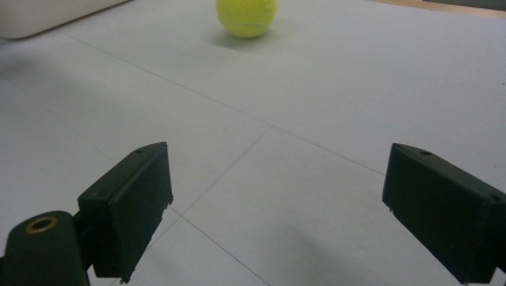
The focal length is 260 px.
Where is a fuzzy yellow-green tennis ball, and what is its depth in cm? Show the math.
Pixel: (245, 14)
Opposite edges: (220, 19), (272, 19)
Span in the image = 272 − 220 = 52 px
Actual span ≈ 5.7 cm
Depth = focal length × actual span ÷ span in the image = 260 × 5.7 ÷ 52 = 28.5 cm
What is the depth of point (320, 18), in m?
0.34
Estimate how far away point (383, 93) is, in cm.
21.9
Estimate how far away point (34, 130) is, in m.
0.21
